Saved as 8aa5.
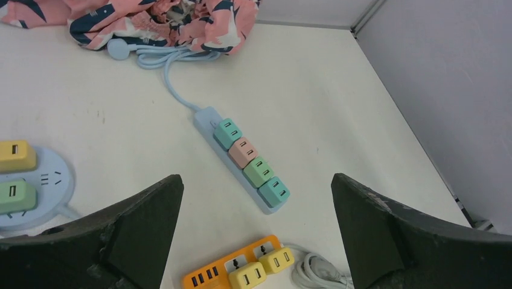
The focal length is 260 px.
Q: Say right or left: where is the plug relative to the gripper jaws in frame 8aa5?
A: left
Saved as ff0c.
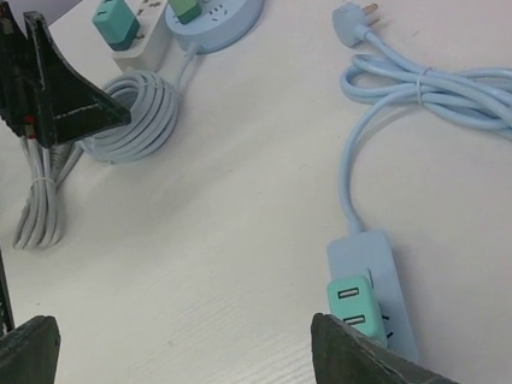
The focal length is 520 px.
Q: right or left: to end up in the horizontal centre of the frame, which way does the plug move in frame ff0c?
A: left
